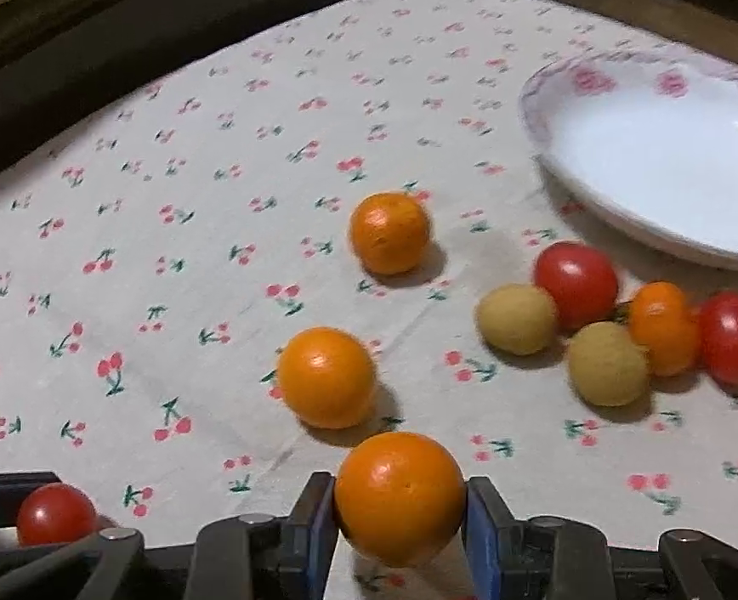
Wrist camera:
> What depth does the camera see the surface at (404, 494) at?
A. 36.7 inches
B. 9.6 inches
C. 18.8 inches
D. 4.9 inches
D. 4.9 inches
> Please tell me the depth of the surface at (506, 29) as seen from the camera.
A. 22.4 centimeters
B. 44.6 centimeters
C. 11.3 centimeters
B. 44.6 centimeters
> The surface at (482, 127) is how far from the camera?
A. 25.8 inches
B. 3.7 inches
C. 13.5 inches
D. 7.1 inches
C. 13.5 inches
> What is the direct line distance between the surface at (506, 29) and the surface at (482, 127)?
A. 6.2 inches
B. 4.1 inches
A. 6.2 inches
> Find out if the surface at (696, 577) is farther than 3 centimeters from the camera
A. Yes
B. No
A. Yes
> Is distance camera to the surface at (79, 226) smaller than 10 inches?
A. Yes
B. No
B. No
